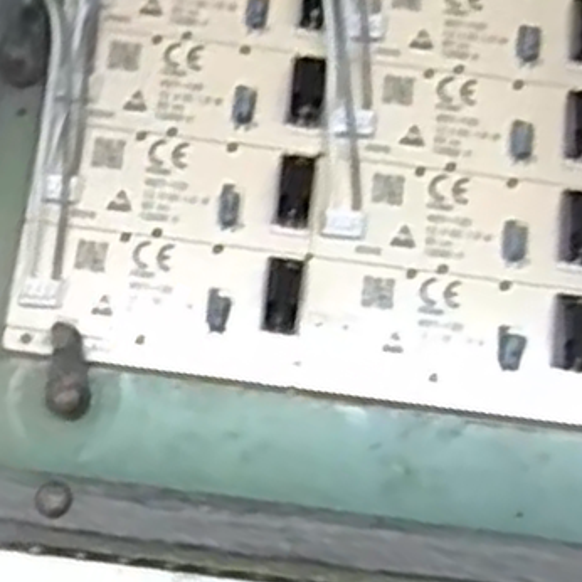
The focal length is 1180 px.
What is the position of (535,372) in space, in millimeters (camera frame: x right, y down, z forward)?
(54, 18, 268)

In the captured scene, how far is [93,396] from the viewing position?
0.264 metres

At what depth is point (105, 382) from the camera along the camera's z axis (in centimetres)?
26.5

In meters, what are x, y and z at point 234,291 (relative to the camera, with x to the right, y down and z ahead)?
(-0.013, 0.000, 0.267)

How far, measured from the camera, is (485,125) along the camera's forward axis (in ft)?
0.907

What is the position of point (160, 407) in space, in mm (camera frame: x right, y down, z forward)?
(-29, 25, 264)

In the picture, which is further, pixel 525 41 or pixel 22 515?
pixel 525 41

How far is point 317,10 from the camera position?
0.891ft

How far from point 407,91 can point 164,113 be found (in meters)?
0.058

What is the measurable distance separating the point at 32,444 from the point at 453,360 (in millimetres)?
94

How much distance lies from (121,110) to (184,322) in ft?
0.169

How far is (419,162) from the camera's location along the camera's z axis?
27.4cm

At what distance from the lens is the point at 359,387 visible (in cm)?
26.5

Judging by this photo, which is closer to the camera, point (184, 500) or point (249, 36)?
point (184, 500)

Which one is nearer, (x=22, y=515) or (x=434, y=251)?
(x=22, y=515)

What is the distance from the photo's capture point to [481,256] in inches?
10.69

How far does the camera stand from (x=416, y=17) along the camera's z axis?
0.919 ft

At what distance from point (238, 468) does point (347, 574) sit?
3.2cm

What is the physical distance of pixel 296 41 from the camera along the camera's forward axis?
0.276m

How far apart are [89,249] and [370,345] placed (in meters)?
0.067
